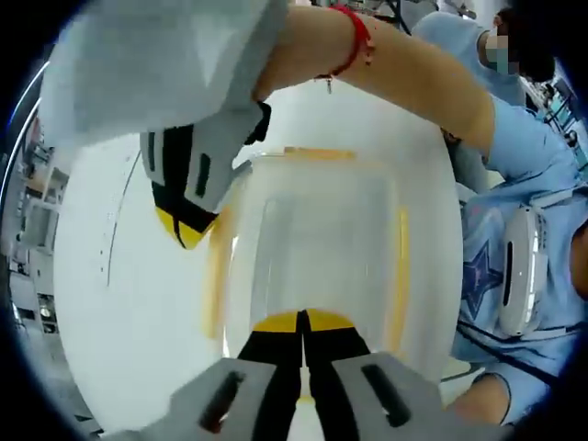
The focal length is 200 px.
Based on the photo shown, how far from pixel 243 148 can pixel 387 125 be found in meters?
0.21

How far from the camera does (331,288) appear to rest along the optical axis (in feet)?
0.64

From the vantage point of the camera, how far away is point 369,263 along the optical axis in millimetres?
200

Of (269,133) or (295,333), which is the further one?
(269,133)

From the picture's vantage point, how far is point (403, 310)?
18.2cm

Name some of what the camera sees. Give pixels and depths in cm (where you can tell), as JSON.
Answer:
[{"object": "clear storage box", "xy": [308, 276]}, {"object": "box lid", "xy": [312, 249], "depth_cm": 20.8}, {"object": "white counter", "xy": [119, 303]}]

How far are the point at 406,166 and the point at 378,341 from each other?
0.732ft

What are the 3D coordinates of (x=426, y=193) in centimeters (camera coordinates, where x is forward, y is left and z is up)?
(21.6, -16.9, 3.4)

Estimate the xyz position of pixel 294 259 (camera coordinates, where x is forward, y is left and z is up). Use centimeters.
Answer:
(20.7, 0.5, -4.3)

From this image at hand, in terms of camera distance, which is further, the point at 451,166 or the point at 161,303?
the point at 451,166

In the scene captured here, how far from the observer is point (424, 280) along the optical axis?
18.9 centimetres

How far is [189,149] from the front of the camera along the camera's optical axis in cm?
8.5

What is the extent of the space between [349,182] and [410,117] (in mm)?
179

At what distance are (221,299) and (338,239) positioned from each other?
15.1cm

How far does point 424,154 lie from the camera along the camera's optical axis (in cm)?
23.1

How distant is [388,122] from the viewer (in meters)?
0.25

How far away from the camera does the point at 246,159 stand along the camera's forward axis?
0.24 meters

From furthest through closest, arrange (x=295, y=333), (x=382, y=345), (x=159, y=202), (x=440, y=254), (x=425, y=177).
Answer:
(x=425, y=177), (x=440, y=254), (x=382, y=345), (x=159, y=202), (x=295, y=333)
